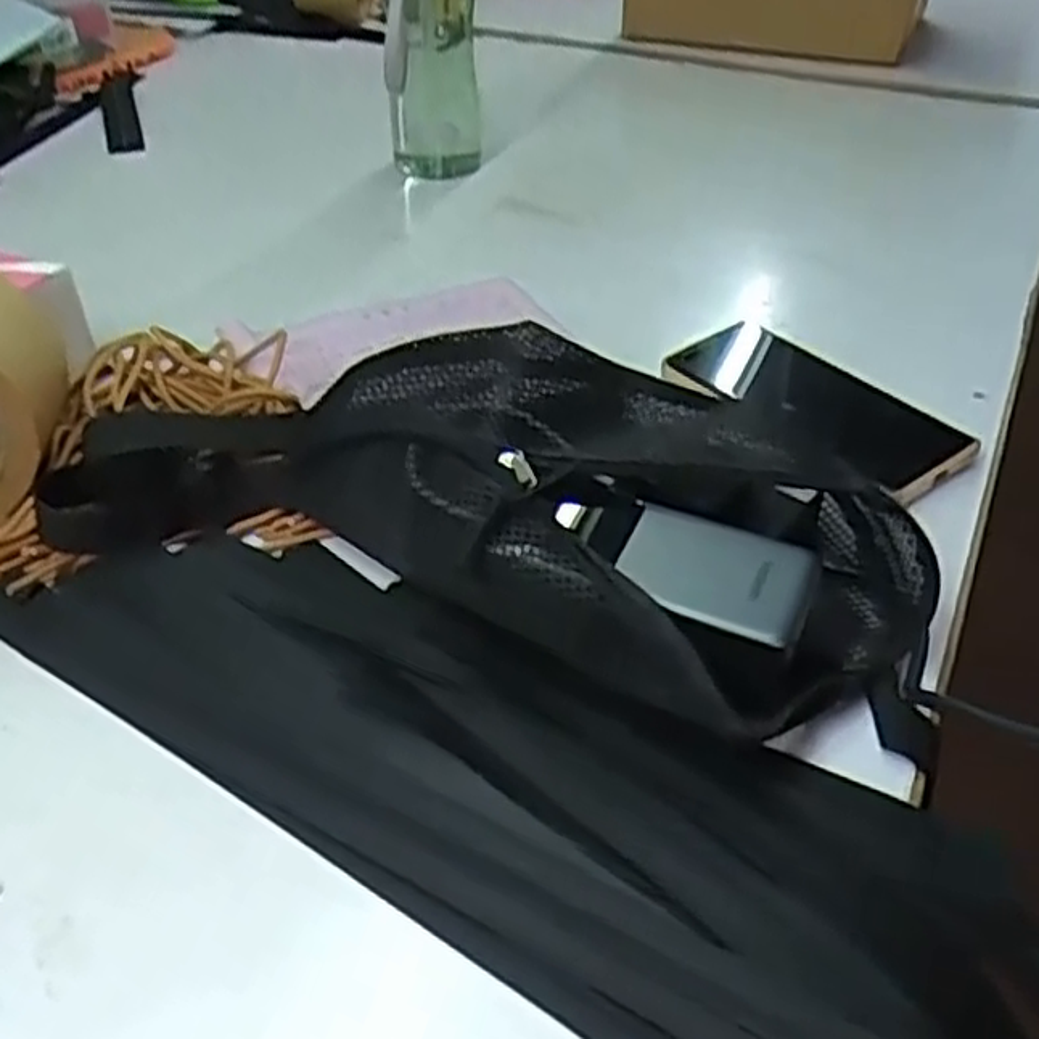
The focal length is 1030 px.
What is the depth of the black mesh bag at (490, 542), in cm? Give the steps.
Opposite edges: (39, 479), (935, 736)
Physical size ≈ 42.5 cm
Size in the image = √((935 − 39)² + (736 − 479)²) = 932 px
Depth = focal length × physical size ÷ size in the image = 1030 × 42.5 ÷ 932 = 47.0 cm
